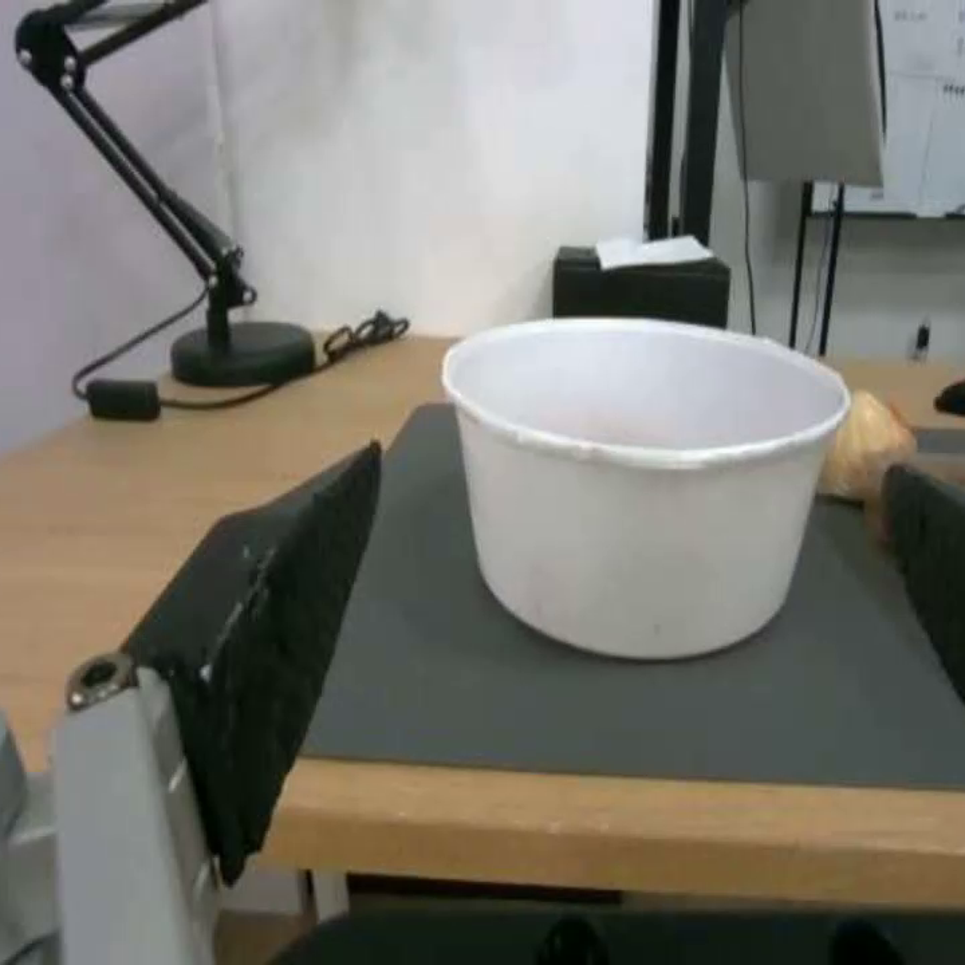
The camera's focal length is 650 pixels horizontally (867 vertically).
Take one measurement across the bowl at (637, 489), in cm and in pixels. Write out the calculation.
Real span ≈ 17.7 cm
Edge pixels: (467, 489), (815, 489)
Span in the image = 815 - 467 = 348 px
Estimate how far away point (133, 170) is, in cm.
64.0
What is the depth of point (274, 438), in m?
0.551
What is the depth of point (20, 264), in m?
0.824
